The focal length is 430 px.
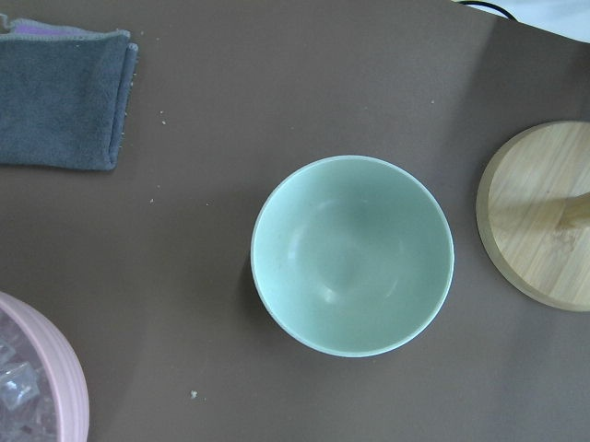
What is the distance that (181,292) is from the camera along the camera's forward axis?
13.35 inches

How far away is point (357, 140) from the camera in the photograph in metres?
0.355

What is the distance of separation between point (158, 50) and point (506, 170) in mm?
310

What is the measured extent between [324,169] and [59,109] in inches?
9.27

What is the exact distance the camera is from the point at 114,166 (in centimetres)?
35.5

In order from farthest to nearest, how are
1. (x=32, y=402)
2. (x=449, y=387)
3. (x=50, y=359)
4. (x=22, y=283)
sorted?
(x=22, y=283), (x=449, y=387), (x=32, y=402), (x=50, y=359)

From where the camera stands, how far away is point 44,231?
352 millimetres

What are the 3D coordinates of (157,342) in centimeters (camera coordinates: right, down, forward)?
(-10.9, 9.6, 33.3)

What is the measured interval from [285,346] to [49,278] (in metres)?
0.199

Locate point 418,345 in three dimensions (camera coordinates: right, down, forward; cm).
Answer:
(9.3, 9.7, 32.6)

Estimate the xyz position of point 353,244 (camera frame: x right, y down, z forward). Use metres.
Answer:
(0.045, 0.019, 0.332)

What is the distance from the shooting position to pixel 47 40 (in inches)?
14.54

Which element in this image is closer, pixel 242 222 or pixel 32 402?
pixel 32 402

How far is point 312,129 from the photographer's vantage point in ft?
1.174

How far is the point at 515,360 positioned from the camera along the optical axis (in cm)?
32.1

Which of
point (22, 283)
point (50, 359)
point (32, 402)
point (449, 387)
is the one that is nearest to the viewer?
point (50, 359)

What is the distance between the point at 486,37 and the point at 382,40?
0.089 metres

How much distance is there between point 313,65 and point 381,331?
0.227 metres

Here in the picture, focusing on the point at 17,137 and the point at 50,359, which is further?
the point at 17,137

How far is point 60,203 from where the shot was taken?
0.355 m

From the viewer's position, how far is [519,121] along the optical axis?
352 millimetres

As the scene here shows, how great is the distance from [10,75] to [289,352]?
1.097ft

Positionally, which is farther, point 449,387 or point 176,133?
point 176,133
